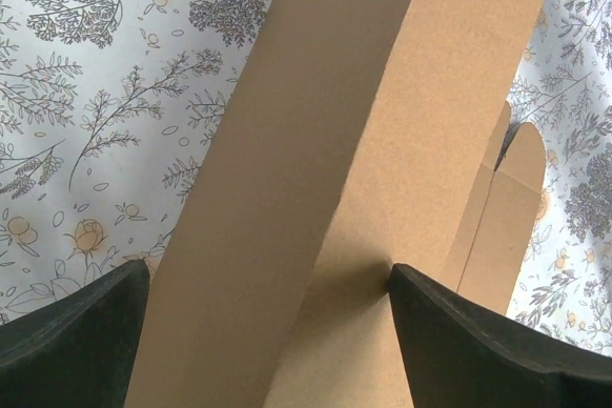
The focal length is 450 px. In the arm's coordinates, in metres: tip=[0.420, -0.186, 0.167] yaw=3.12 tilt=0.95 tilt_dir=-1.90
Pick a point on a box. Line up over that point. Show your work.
Box: pixel (347, 164)
Spot straight below the gripper: (239, 260)
Error right in the picture ≈ 0.020 m
Error up in the picture ≈ 0.034 m
Picture right, in the arm's axes = (cos(yaw), sin(yaw)) = (cos(3.12), sin(3.12)) = (-1.000, 0.022)
Picture up, in the arm's axes = (-sin(yaw), cos(yaw)) = (-0.022, -1.000)
Move = error right × picture right + error up × picture up = 0.020 × (-1.000, 0.022) + 0.034 × (-0.022, -1.000) = (-0.021, -0.034) m
Goal = tip + move = (0.420, -0.186) + (-0.021, -0.034) = (0.399, -0.220) m
Length of the move = √((-0.021)² + (-0.034)²) = 0.040 m
Already lined up (within 0.02 m)? 0.040 ≥ 0.02, so no
